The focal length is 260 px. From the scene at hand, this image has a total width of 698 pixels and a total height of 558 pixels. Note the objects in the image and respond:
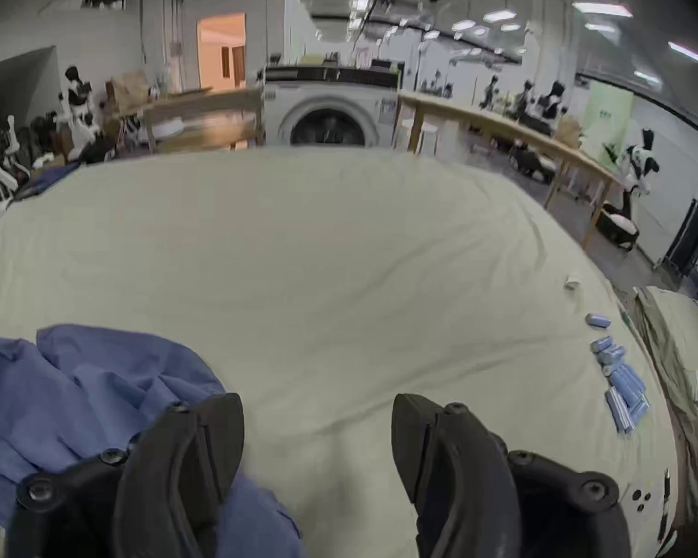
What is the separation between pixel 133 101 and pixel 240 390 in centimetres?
161.9

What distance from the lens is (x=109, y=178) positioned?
51.9 centimetres

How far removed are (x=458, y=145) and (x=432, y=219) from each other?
13.724 feet

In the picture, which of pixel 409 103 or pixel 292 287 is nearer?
pixel 292 287

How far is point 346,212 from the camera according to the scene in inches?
16.62

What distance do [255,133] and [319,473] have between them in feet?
5.355

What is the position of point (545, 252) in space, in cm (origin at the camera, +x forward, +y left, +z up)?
(43.6, -39.8, 5.3)

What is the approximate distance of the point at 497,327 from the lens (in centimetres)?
28.3

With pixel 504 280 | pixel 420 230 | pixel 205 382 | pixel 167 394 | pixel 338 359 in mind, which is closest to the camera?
pixel 167 394

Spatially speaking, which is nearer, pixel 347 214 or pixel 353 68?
pixel 347 214

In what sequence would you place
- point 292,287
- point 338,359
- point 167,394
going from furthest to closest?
point 292,287 > point 338,359 > point 167,394

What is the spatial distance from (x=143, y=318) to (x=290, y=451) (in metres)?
0.210

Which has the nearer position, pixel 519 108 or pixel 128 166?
pixel 128 166

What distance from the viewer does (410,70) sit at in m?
5.328

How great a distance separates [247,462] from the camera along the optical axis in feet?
0.507

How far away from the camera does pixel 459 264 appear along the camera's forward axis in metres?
0.358

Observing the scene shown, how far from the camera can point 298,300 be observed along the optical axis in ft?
0.907

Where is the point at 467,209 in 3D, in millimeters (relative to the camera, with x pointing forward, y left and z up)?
(498, -245, 141)

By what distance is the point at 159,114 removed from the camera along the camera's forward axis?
3.225 ft

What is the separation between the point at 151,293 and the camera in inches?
9.94

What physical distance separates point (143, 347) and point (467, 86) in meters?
8.006

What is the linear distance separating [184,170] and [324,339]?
1.966ft

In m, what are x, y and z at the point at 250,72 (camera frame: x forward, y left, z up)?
(4.192, 1.945, 4.461)
